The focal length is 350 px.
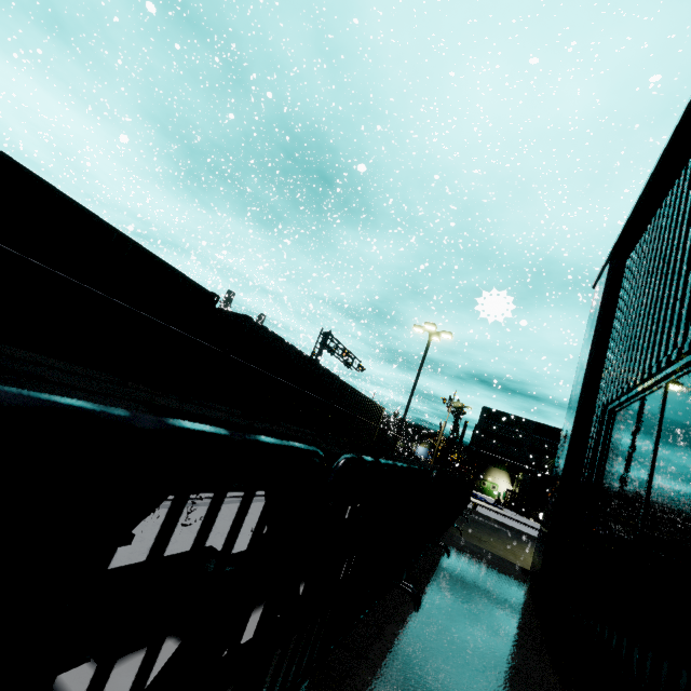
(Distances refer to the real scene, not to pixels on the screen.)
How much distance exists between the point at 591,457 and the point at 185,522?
6598 mm

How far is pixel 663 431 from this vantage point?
2.95 metres

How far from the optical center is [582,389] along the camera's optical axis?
5.08 metres

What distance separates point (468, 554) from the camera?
4879mm

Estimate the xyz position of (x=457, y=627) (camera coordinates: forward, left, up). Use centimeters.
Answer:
(251, -81, -205)

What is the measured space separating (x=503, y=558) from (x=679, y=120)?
239 inches

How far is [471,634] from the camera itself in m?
2.50

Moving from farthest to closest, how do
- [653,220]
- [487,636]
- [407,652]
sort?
1. [653,220]
2. [487,636]
3. [407,652]

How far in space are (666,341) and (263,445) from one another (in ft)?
12.4

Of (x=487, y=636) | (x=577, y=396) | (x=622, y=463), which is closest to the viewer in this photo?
(x=487, y=636)

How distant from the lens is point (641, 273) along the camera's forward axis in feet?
14.4

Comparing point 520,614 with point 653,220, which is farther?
point 653,220

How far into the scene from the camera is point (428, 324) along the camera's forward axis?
20719 millimetres

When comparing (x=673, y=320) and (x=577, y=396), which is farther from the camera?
(x=577, y=396)

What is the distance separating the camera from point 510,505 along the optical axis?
48.6m

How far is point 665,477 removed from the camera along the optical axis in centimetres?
270

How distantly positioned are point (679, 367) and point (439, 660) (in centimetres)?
282

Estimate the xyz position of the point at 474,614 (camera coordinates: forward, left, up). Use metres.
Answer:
(2.87, -1.07, -2.23)

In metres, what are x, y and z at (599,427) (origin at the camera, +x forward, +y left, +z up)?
(4.45, -3.27, -1.05)

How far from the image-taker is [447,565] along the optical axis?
3975 mm

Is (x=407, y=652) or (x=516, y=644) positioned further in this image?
(x=516, y=644)

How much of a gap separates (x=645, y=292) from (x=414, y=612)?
167 inches

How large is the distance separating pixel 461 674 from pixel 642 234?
225 inches
